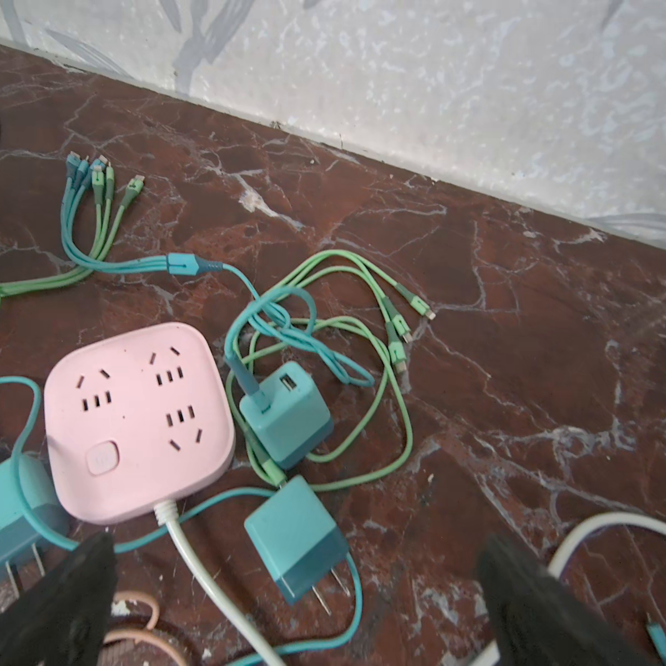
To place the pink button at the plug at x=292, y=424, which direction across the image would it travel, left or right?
right
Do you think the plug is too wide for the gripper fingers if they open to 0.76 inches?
yes
